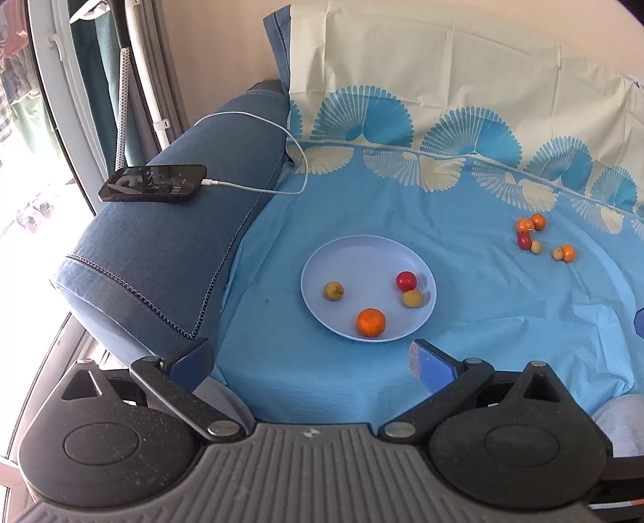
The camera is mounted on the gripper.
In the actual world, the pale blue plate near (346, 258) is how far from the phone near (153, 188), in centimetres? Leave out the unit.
30.8
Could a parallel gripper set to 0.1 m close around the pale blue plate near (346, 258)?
no
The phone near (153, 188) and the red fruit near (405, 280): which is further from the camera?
red fruit
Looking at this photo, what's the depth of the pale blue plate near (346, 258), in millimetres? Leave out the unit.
474
